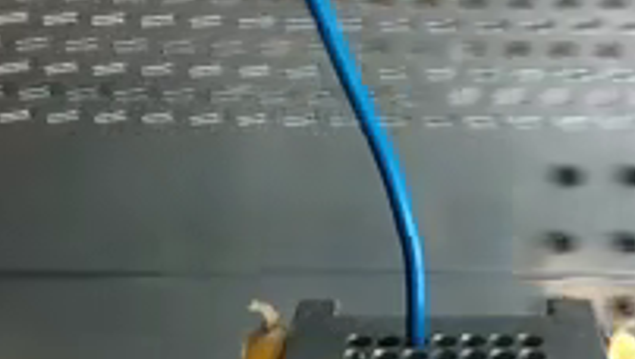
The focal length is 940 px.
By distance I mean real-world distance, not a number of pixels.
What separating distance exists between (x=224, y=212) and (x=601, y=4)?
0.609 ft

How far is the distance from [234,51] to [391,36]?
6.7 centimetres

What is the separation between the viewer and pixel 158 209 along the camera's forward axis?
16.67 inches

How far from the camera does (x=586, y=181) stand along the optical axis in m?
0.409

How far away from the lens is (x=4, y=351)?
43.8cm

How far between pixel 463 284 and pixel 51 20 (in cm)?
20.8

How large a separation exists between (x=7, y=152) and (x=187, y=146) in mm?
75

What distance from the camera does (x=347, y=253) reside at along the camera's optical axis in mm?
421

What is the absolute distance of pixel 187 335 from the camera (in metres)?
0.431

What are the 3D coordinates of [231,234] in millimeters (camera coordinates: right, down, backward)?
(-38, 24, -423)

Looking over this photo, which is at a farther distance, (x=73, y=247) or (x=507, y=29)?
(x=73, y=247)

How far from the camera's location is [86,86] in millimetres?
418

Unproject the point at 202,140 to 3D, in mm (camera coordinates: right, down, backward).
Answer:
(-49, -17, -418)

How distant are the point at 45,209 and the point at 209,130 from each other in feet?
0.259

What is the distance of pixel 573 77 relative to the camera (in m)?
0.402

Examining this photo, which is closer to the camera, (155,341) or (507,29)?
(507,29)

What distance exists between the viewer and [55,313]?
17.07 inches

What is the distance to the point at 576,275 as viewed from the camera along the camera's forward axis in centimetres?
41.6

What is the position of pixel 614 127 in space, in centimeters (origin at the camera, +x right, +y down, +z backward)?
(13.0, -2.3, -40.4)

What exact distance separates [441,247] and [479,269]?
0.020 metres
